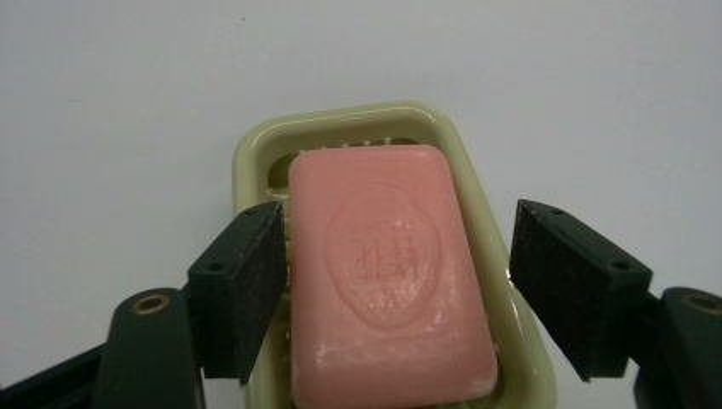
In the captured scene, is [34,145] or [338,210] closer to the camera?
[338,210]

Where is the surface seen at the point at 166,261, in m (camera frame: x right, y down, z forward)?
(-0.076, 0.022, 0.144)

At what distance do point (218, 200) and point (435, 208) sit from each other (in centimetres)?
9.7

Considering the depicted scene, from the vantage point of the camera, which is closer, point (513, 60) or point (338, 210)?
point (338, 210)

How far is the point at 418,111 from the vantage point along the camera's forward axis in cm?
14.1

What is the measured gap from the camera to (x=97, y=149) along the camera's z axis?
16.7cm

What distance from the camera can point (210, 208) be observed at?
0.155 meters

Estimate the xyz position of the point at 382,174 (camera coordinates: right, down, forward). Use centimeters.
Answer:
(0.6, -0.9, 11.0)

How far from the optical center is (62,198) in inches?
6.10

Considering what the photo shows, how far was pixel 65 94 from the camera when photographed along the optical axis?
0.594ft

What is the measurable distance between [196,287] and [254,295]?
0.040ft

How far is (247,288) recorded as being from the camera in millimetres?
71

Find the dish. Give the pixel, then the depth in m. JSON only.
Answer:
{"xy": [256, 154], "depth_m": 0.130}

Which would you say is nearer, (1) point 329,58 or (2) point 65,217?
(2) point 65,217

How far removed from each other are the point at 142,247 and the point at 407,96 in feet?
0.453

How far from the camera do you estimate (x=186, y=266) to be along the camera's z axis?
14.3 cm

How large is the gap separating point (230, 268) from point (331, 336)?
0.115 ft

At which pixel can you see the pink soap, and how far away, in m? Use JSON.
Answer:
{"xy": [383, 273], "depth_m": 0.096}

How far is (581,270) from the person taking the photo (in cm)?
7.1
